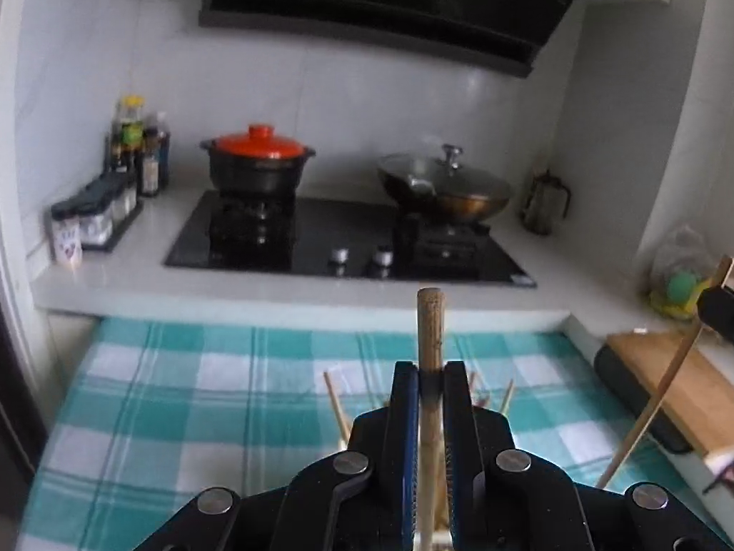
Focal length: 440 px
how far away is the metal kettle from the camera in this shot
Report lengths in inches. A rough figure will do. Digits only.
50
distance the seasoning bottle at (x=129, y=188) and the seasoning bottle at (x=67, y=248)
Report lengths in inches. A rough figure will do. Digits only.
10
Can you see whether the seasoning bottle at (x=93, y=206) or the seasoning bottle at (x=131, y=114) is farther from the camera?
seasoning bottle at (x=131, y=114)
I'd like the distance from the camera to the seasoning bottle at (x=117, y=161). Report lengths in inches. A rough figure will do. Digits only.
33
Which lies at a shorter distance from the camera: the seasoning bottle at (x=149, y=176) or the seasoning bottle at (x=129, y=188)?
seasoning bottle at (x=129, y=188)
